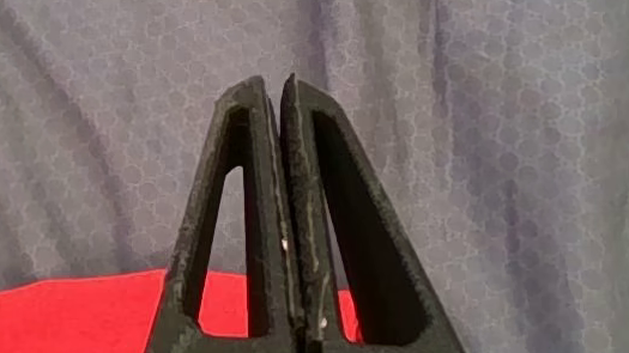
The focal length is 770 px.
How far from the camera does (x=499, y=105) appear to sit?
0.279 metres

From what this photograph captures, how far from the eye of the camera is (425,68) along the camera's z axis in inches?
11.32

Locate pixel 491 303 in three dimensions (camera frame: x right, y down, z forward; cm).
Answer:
(5.6, 4.1, 26.4)

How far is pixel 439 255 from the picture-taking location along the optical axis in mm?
272

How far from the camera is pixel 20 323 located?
0.252 m

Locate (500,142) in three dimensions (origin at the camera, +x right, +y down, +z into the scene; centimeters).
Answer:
(6.2, -1.2, 27.5)

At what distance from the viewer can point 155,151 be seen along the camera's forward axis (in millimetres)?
278

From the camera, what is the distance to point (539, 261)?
10.31 inches

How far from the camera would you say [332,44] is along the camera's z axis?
0.283 metres

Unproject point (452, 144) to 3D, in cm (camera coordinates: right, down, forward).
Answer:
(4.7, -1.2, 28.0)

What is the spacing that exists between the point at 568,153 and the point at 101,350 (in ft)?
0.547

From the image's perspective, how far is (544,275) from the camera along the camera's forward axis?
0.260m

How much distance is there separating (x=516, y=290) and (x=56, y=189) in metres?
0.161

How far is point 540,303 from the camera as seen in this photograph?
259 millimetres

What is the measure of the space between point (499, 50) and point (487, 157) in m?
0.039
